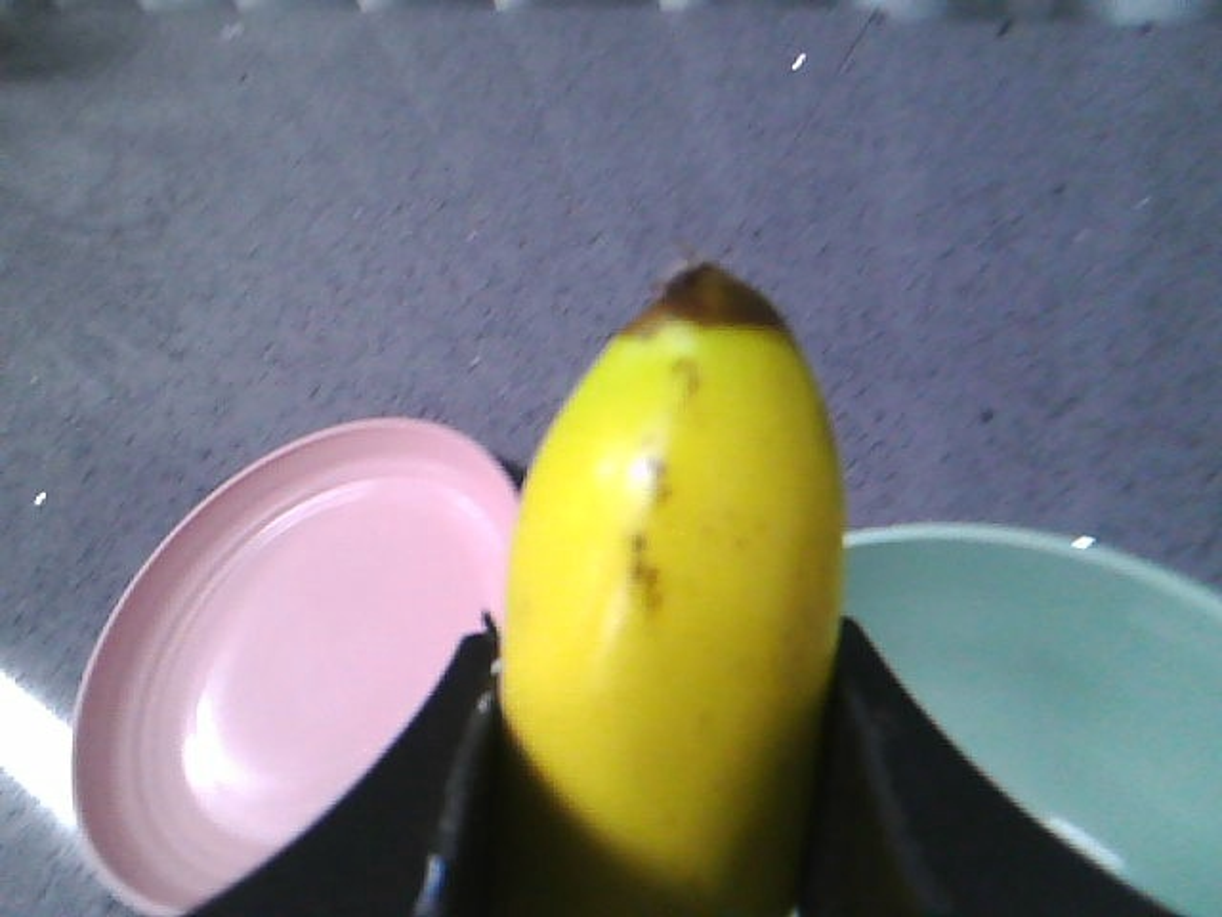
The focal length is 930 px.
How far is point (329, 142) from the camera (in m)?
0.658
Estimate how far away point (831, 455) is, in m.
0.101
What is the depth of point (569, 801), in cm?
7.7
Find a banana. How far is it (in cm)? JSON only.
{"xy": [673, 619], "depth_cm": 8.8}
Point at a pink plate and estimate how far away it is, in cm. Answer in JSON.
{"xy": [277, 640], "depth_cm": 39.5}
